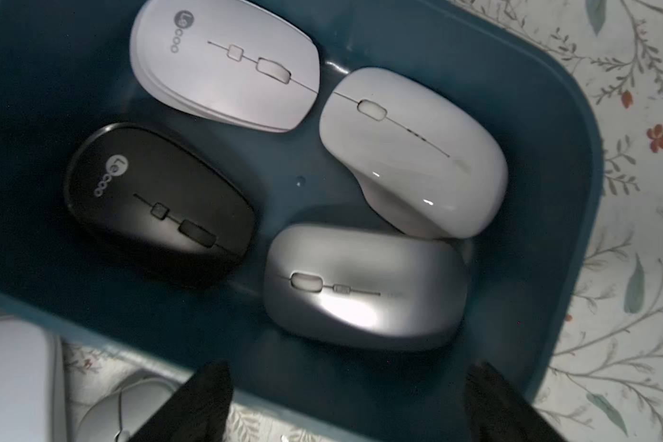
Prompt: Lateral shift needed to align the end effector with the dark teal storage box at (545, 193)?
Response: Just about 3.7 in right.

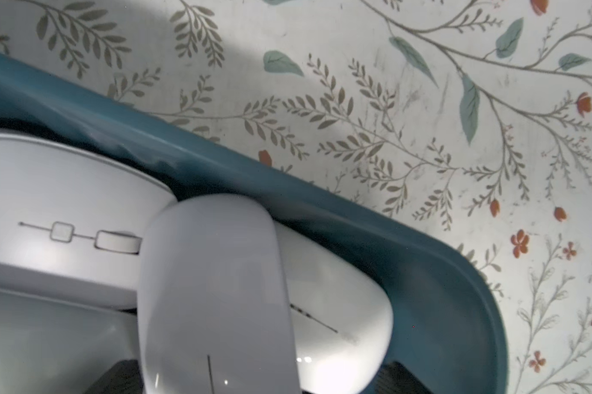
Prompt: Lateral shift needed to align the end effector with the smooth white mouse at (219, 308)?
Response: Just about 0.6 in left.

